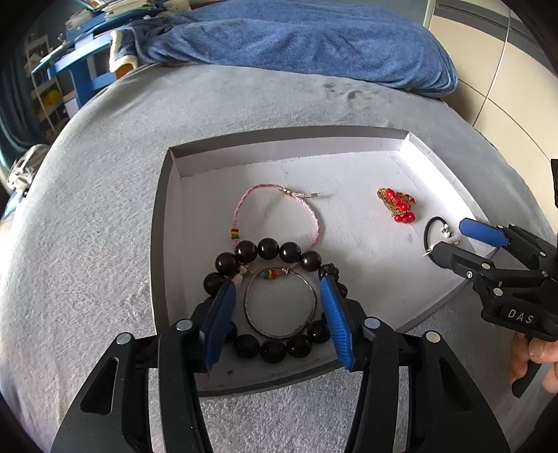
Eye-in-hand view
**how about the spot at pixel (x=371, y=340), is it farther than 0.04 metres from the camera**
yes

**What's the distance between the spot at pixel (x=371, y=340) and the spot at pixel (x=229, y=193)? Use metres. Digits only.**
0.156

**Please determine how far apart the spot at pixel (x=325, y=158) and the spot at pixel (x=320, y=403) are. Use metres. Digits only.**
0.224

**Please determine whether the spot at pixel (x=302, y=327) is closer to the camera than the spot at pixel (x=325, y=158).**
yes

**Please tell me the depth of the spot at pixel (x=320, y=403) as seen from the camera. Use metres. Digits only.**
0.094

